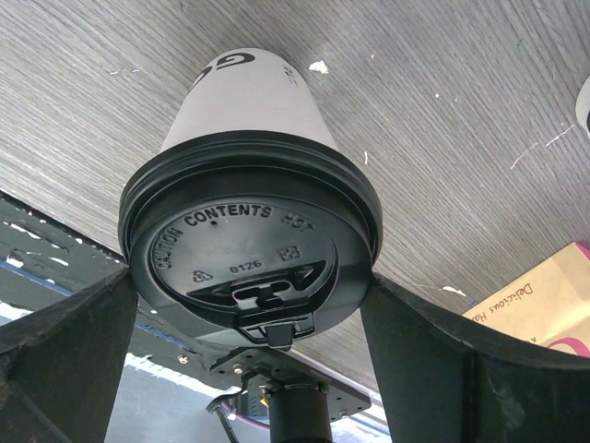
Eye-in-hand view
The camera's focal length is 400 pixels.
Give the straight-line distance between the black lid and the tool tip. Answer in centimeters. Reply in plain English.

The black lid is 4.5 centimetres away.

